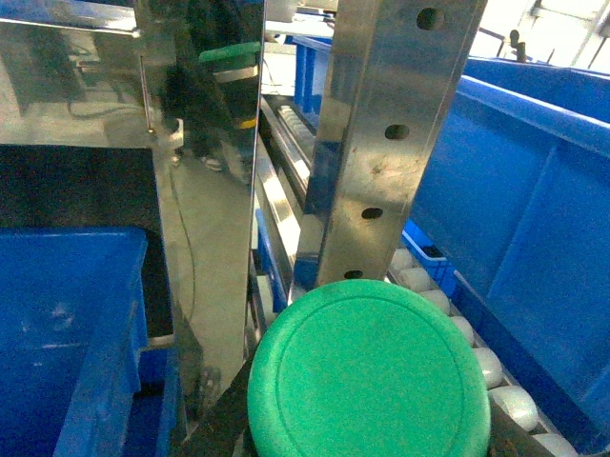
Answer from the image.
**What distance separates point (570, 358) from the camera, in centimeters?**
Maybe 26.7 cm.

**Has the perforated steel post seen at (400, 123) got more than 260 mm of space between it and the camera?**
nope

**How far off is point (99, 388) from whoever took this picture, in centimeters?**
About 26.0 cm.

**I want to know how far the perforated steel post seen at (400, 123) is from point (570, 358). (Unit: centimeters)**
My estimate is 21.6 cm.

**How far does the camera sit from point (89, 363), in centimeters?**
About 27.6 cm.

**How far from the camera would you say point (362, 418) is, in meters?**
About 0.063 m.

